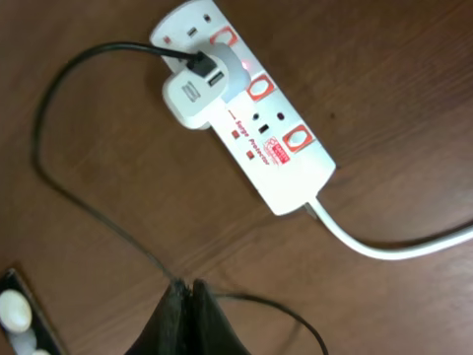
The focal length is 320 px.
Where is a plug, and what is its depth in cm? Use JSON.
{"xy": [201, 88], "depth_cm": 25.3}
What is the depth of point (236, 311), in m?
0.322
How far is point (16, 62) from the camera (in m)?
0.382
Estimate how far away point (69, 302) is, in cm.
38.5
